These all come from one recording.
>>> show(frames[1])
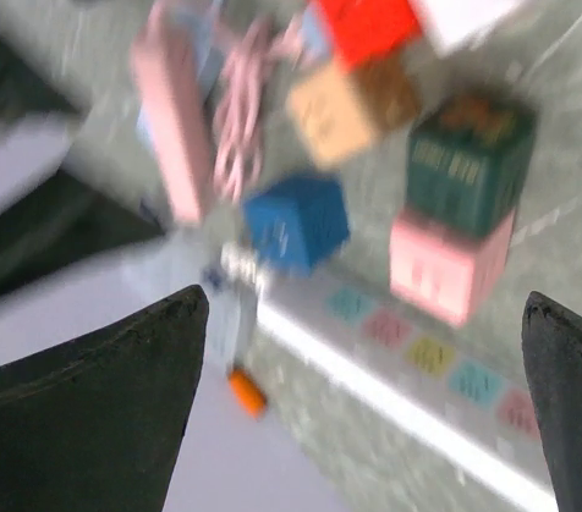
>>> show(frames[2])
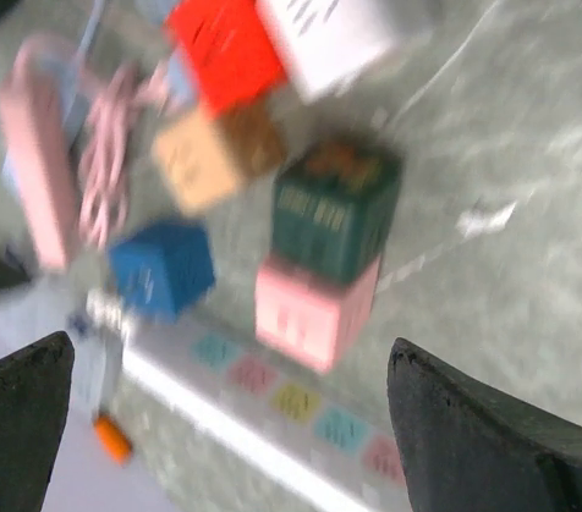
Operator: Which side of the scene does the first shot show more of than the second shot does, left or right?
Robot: Left.
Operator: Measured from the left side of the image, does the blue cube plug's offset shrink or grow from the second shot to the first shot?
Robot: Grow.
